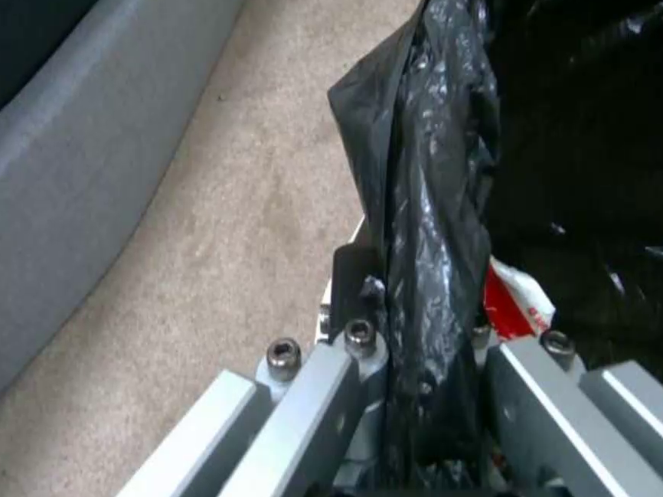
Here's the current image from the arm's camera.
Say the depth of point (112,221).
483 mm from the camera.
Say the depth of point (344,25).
669 mm from the camera.
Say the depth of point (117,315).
473 mm from the camera.
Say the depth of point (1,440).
420 mm from the camera.
